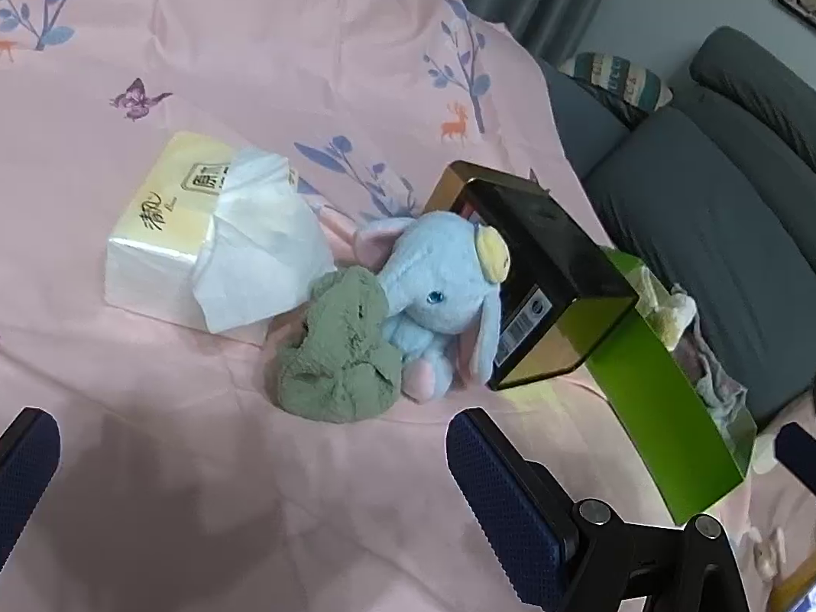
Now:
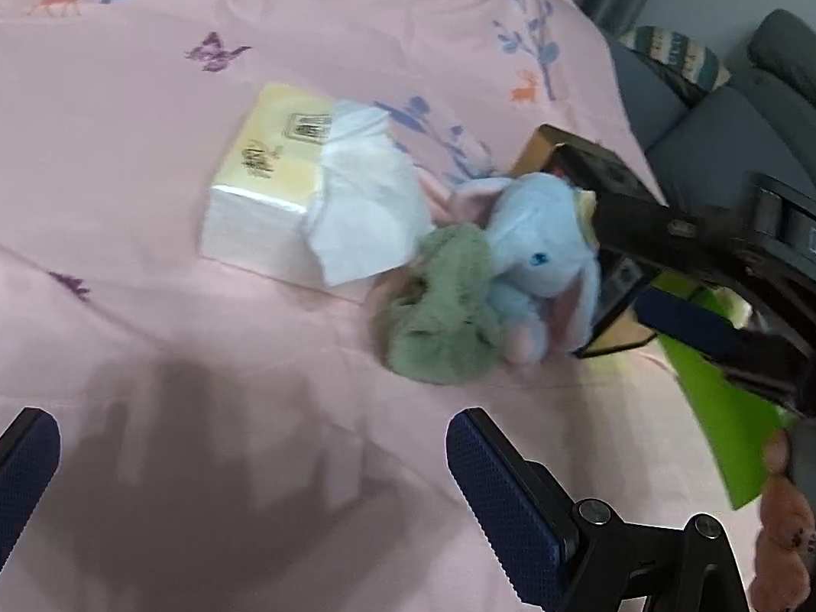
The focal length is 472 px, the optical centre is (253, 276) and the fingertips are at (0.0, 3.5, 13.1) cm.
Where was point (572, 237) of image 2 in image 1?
[470, 274]
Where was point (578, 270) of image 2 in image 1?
[478, 307]
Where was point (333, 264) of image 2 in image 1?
[215, 313]
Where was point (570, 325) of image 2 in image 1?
[472, 361]
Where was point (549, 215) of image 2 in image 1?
[444, 254]
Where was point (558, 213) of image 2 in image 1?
[453, 251]
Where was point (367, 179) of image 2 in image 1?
[261, 227]
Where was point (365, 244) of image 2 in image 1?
[251, 292]
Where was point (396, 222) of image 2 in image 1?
[287, 268]
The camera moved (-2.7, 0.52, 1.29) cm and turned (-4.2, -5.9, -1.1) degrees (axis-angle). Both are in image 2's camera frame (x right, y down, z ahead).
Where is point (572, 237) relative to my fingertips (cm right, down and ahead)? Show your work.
Same point in image 1: (470, 274)
Lens distortion: too large to triangulate
Estimated depth ~ 19.8 cm
Right of the camera ~ 16.1 cm
Down from the camera ~ -2.0 cm
Offset = (right, down, depth) - fingertips = (16.1, -2.0, 19.8) - (0.0, 3.5, 13.1) = (16.1, -5.5, 6.7) cm
Would closing now pinch that exact spot? no
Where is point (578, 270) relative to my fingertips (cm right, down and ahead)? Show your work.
Same point in image 1: (478, 307)
Lens distortion: too large to triangulate
Estimated depth ~ 20.0 cm
Right of the camera ~ 16.6 cm
Down from the camera ~ -0.3 cm
Offset = (right, down, depth) - fingertips = (16.6, -0.3, 20.0) - (0.0, 3.5, 13.1) = (16.6, -3.8, 6.9) cm
Would closing now pinch that exact spot? no
